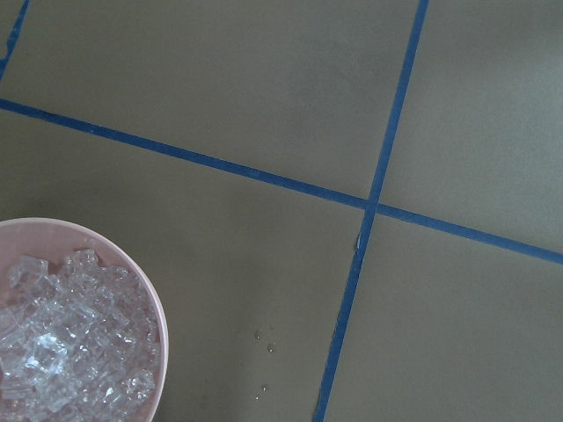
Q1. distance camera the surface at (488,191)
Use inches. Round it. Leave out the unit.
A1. 16

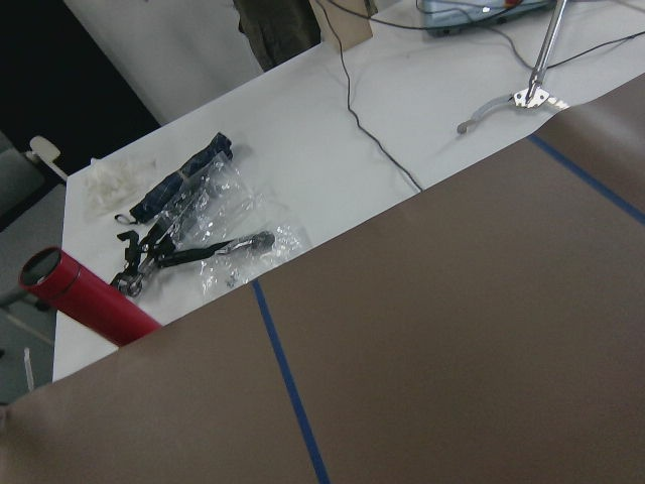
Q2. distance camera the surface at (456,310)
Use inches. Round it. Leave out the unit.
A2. 14

